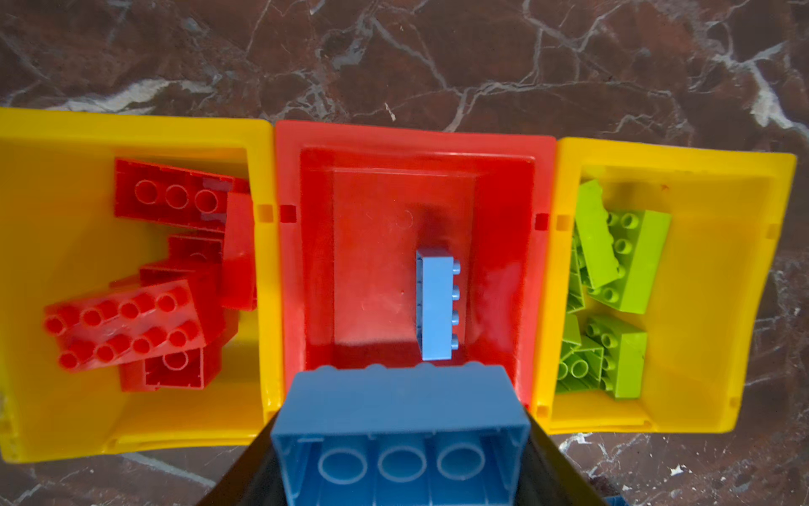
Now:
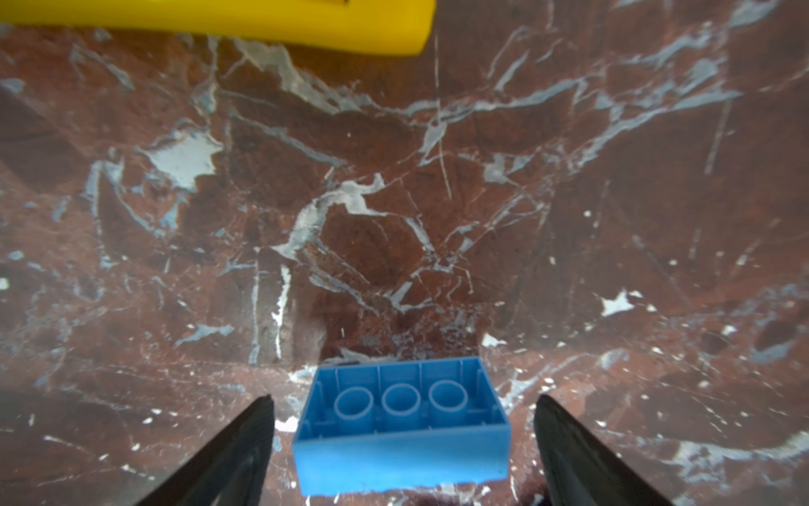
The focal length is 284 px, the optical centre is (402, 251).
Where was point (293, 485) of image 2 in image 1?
out of view
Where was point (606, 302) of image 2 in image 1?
[672, 470]
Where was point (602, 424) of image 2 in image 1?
out of view
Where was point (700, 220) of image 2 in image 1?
[706, 438]
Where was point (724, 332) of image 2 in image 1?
[721, 480]
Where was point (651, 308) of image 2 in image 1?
[690, 471]
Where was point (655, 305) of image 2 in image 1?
[692, 470]
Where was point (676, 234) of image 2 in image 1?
[698, 443]
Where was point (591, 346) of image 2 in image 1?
[666, 488]
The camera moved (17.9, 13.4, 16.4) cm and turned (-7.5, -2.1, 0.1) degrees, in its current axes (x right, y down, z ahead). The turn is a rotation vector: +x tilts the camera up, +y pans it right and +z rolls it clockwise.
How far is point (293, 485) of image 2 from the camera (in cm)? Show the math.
In image 1: out of view, so can't triangulate
Depth ≈ 12.6 cm
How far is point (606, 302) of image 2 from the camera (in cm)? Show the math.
In image 1: (672, 470)
Lens distortion: small, but non-square pixels can throw off triangulation
Depth ≈ 10.8 cm
